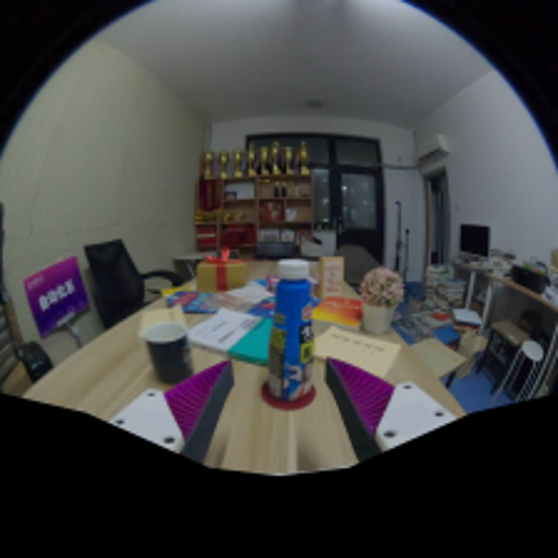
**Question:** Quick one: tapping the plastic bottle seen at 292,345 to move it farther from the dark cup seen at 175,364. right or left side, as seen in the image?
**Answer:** Left.

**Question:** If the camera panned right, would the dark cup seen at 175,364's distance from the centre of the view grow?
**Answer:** Yes.

